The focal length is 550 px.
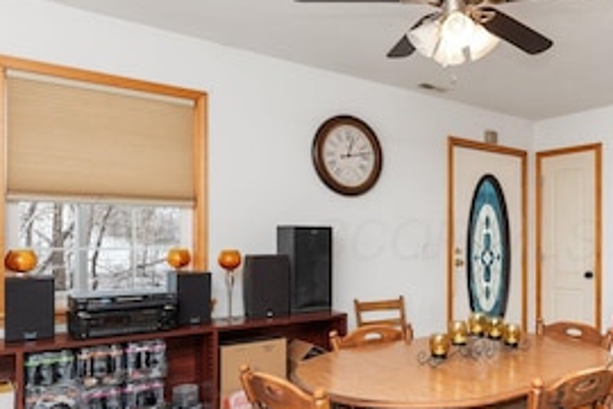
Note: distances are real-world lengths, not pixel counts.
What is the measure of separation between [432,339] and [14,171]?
228 centimetres

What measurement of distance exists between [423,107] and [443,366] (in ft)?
9.08

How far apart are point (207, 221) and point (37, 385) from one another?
122cm

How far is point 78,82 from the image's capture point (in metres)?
3.42

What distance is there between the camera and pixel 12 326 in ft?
9.50

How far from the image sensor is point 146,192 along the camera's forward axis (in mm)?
3544

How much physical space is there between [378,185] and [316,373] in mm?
2270

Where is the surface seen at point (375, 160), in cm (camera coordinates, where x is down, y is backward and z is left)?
(-33, -422, -57)

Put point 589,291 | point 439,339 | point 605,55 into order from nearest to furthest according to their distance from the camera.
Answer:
point 439,339 < point 605,55 < point 589,291

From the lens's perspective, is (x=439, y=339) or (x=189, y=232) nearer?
(x=439, y=339)

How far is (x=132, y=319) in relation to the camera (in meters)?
3.06

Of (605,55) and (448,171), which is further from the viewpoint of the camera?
(448,171)

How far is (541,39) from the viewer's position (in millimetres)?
2253

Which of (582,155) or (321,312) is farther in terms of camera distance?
(582,155)

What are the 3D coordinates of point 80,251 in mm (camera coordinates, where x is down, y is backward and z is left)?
(274, -3481, 1160)

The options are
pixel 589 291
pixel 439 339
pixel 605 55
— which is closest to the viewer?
pixel 439 339

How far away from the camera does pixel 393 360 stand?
7.72 ft

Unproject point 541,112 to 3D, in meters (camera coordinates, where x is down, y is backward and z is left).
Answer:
(-0.85, -4.72, -2.16)

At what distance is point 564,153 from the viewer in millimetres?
4752

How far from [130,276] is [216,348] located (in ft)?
2.39

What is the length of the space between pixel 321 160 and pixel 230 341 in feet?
4.42

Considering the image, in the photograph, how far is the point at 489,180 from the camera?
485 cm

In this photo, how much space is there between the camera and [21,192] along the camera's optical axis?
10.8 ft
